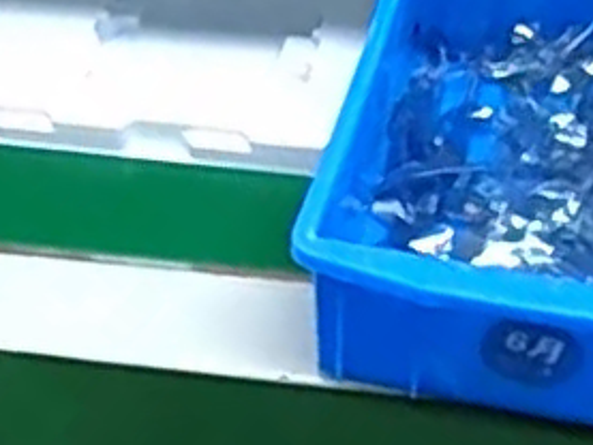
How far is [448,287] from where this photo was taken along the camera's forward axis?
33.9 cm

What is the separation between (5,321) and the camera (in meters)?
0.434

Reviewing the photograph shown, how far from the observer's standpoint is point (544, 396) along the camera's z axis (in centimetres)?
37.0

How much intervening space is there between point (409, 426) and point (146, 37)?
0.209m

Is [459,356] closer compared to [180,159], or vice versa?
[459,356]

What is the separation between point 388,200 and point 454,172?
0.027 meters

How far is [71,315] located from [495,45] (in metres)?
0.197

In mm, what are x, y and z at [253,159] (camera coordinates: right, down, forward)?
(-16, -23, 464)

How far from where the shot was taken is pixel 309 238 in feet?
1.141

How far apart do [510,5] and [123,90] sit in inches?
6.11

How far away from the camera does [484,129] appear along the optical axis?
460 millimetres

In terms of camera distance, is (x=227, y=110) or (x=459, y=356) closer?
(x=459, y=356)

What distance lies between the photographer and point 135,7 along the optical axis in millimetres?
529

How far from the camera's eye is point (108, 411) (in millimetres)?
395

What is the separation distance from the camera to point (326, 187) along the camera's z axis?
0.366 metres

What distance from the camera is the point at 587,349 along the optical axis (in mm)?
357

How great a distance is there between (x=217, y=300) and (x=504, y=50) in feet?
0.514

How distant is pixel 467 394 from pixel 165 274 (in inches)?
4.69

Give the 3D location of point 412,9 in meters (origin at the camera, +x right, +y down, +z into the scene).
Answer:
(0.046, -0.085, 0.501)

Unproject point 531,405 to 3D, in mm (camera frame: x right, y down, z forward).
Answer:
(69, 54, 373)

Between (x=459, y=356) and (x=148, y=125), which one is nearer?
(x=459, y=356)
